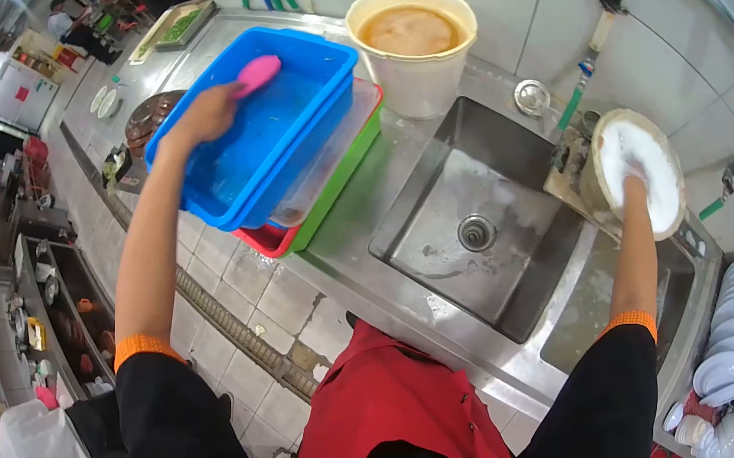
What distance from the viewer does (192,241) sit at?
5.675 ft

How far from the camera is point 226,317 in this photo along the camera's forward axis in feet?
5.377

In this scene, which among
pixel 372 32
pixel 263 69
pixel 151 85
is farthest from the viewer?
pixel 151 85

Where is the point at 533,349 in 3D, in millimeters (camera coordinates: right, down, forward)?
(358, 251, 536)

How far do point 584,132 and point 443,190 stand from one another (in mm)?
494

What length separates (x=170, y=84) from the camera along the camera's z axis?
2.970 feet

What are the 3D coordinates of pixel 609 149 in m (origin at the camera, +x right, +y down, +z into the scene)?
(0.440, -0.159, 0.405)

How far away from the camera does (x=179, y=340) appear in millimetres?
1653

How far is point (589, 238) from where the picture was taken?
0.550m

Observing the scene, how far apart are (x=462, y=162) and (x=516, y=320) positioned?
0.527 meters

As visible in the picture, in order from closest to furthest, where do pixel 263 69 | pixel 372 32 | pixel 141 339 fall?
pixel 141 339 < pixel 263 69 < pixel 372 32

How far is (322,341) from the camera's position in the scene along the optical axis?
4.799 feet

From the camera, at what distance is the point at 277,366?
1526 millimetres

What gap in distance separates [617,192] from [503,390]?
1.487ft

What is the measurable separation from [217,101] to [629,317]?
23.02 inches

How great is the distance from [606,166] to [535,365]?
0.430 m

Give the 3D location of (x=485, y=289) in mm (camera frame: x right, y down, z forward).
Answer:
(367, 181, 868)

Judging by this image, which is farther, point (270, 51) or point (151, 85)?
point (151, 85)

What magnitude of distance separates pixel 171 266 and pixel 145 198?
8.2 centimetres

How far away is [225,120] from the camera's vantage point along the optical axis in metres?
0.350

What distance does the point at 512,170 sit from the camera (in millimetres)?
908

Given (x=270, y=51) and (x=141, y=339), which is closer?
(x=141, y=339)
